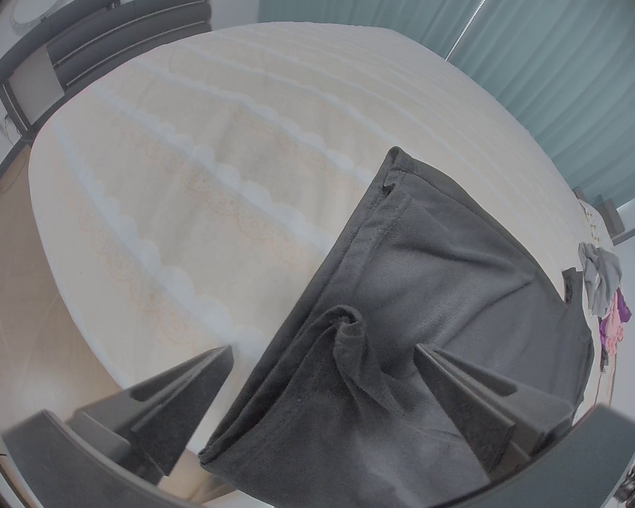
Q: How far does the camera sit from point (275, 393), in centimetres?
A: 9.5 centimetres.
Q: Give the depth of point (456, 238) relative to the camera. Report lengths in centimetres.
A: 15.4 centimetres.
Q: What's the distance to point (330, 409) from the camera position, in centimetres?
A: 9.6 centimetres.
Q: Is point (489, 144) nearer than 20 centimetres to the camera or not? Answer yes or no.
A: No.
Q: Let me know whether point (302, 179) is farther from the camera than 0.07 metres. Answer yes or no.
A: Yes.
